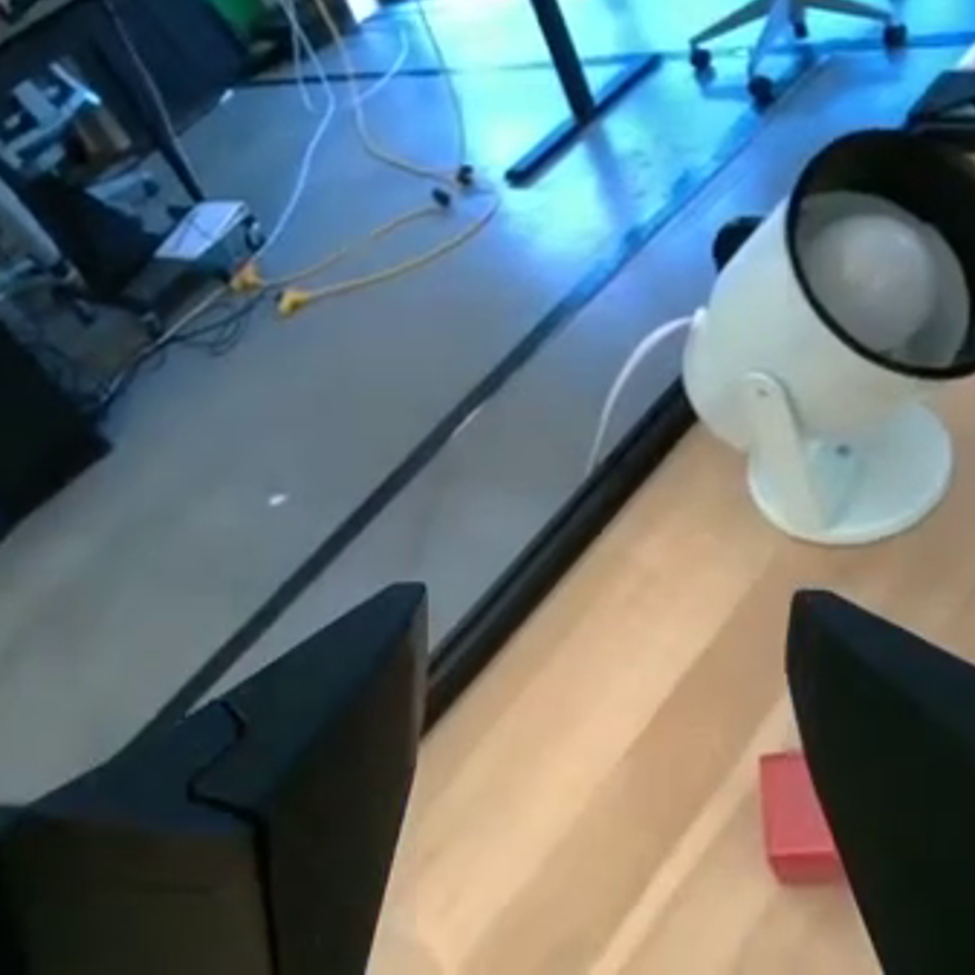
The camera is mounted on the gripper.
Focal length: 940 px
Q: After mirroring the image left-to-right, on which side of the gripper, left or right, would the white lamp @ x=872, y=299 sit? Answer in JSON.
A: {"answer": "left"}
Q: If the photo were flipped horizontally, which side would the white lamp be on, left or right? Answer in JSON.
A: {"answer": "left"}
